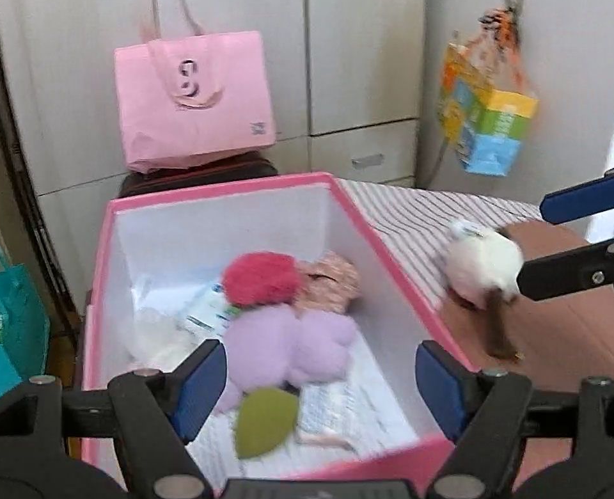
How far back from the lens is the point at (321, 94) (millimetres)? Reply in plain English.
I'd say 1157 millimetres.
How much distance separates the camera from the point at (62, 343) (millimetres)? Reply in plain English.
Close to 1170 millimetres.
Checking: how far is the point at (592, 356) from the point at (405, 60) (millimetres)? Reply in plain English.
Estimated: 1028 millimetres.
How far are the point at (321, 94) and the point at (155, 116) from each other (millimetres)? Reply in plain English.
446 millimetres or so.
